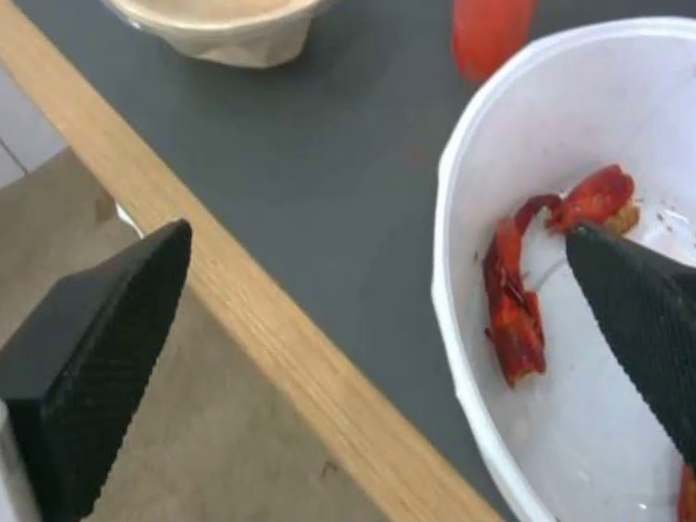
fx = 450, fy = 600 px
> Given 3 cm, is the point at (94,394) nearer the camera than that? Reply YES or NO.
NO
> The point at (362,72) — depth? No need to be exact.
37 cm.
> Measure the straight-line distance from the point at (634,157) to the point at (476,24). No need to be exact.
~12 cm
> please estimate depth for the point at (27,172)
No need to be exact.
It's roughly 142 cm from the lens.
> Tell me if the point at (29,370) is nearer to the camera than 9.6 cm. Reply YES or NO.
YES
